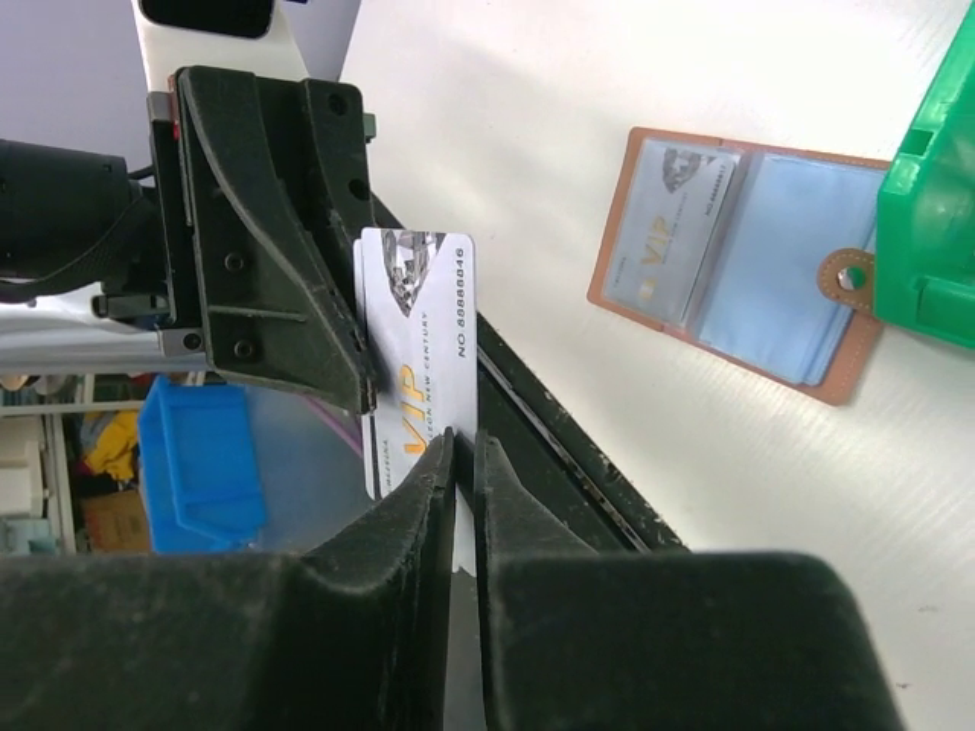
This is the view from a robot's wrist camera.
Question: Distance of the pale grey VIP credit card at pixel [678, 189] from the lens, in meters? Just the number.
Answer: 0.316

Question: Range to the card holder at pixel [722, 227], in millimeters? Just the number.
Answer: 298

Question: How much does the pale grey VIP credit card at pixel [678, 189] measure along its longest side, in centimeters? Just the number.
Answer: 9.2

